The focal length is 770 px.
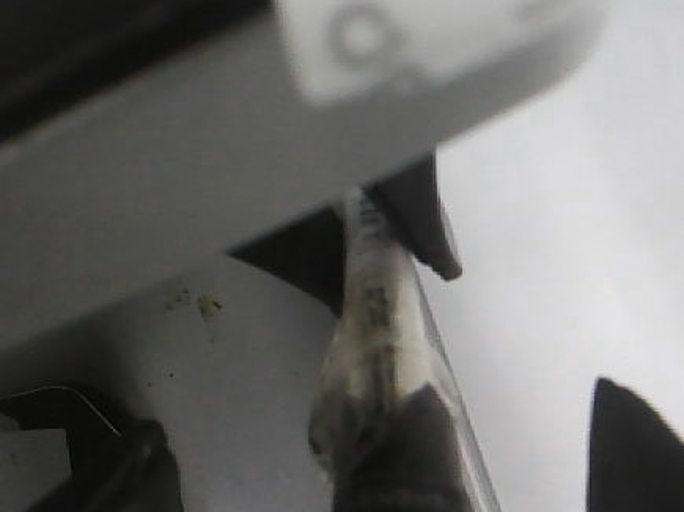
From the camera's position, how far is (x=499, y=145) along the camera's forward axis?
15.45 inches

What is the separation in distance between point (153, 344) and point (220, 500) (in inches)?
9.58

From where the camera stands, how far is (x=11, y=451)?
29.99 inches

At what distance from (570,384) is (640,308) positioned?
1.91 inches

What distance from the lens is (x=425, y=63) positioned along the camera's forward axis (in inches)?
2.86

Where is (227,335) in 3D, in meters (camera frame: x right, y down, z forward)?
(-0.171, 0.118, 1.161)

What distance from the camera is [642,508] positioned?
96mm

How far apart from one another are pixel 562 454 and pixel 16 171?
1.126ft

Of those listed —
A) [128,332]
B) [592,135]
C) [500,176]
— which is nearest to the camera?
[592,135]

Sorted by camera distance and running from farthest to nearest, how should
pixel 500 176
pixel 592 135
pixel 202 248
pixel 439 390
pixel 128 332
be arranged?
1. pixel 128 332
2. pixel 500 176
3. pixel 592 135
4. pixel 439 390
5. pixel 202 248

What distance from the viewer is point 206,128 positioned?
0.230ft

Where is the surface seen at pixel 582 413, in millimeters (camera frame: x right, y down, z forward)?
(112, 73, 356)

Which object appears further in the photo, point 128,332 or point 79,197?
point 128,332

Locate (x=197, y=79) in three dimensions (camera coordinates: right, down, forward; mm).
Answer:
(-12, -14, 64)

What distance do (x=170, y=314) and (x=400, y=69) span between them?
112.6 centimetres

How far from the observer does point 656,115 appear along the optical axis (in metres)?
0.343

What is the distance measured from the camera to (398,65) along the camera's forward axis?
0.072 m

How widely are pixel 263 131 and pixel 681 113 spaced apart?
0.307 meters

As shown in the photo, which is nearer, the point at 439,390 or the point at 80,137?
the point at 80,137

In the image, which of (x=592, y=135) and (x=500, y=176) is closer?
(x=592, y=135)

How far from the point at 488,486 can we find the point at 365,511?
0.315 m

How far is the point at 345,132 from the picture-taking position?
7.8 centimetres

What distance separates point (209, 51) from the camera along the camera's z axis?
0.062 meters
